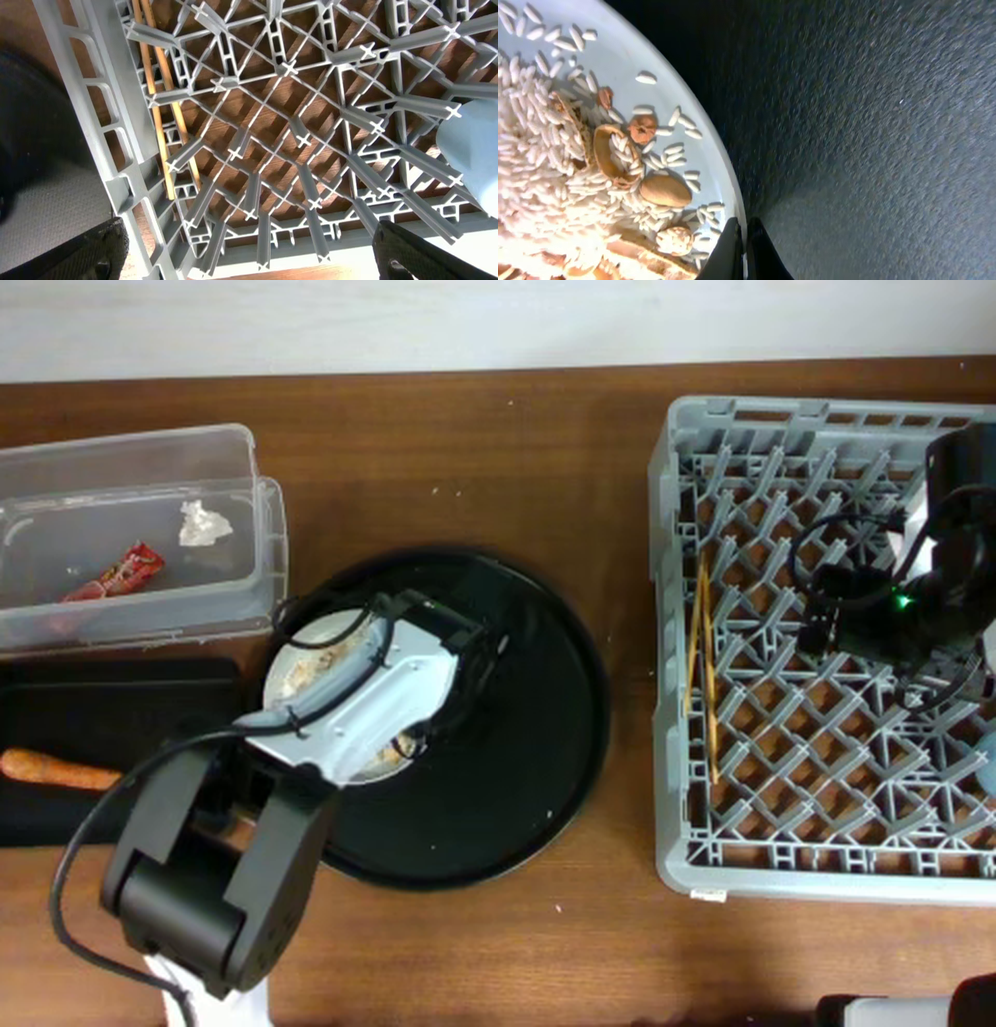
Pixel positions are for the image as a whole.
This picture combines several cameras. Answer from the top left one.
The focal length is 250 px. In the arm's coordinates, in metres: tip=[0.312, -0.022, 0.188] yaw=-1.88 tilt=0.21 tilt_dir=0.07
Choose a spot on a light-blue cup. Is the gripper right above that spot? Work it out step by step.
Light-blue cup: pixel (475, 148)
Where the gripper would land: (261, 130)
Error right in the picture ≈ 0.168 m
Error up in the picture ≈ 0.005 m, ignoring height (the point only appears below the landing spot because of the viewpoint)
Picture right, in the arm's axes = (cos(yaw), sin(yaw)) = (cos(-1.88), sin(-1.88)) = (-0.304, -0.953)
Picture up, in the arm's axes = (-sin(yaw), cos(yaw)) = (0.953, -0.304)
Move = error right * picture right + error up * picture up = 0.168 * (-0.304, -0.953) + 0.005 * (0.953, -0.304) = (-0.046, -0.162) m
New position = tip + move = (0.312, -0.022) + (-0.046, -0.162) = (0.266, -0.184) m
Distance to move = sqrt((-0.046)^2 + (-0.162)^2) = 0.168 m
Lined up (within 0.02 m)? 0.168 >= 0.02, so no
